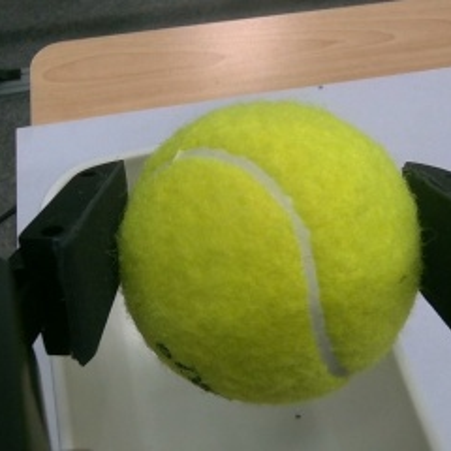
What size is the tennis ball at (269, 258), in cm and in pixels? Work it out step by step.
Physical size: about 6.5 cm
Edges: (269, 102), (269, 403)
Apparent size = 403 - 102 = 301 px
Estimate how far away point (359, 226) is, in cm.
7.8
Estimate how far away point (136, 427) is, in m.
0.192
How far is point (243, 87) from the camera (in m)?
0.313
